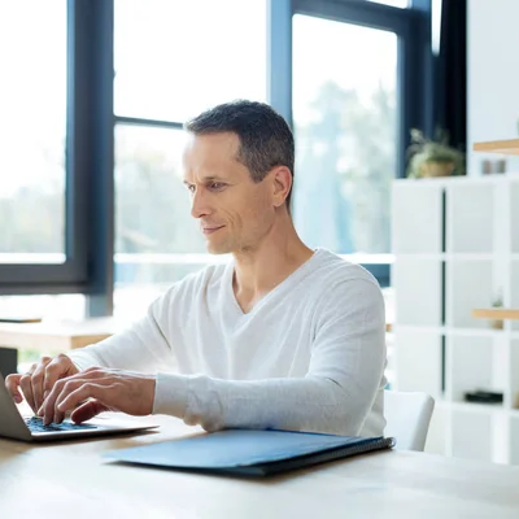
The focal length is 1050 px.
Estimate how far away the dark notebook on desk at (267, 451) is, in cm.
127.9
